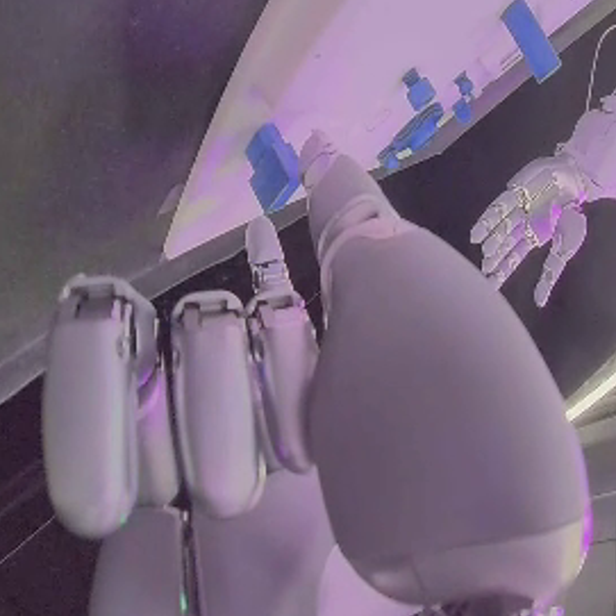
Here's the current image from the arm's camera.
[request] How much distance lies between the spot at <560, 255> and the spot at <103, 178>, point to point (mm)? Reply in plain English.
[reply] Just about 422mm.
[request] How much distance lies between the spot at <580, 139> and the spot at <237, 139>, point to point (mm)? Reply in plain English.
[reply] Just about 419mm.
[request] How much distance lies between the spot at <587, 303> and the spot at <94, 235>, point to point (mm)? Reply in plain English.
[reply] Just about 1466mm.
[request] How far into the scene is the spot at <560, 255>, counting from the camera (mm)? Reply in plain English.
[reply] 287mm, roughly.
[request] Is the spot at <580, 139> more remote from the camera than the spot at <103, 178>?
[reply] yes
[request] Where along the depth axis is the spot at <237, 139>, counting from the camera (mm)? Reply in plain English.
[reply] Approximately 115mm.
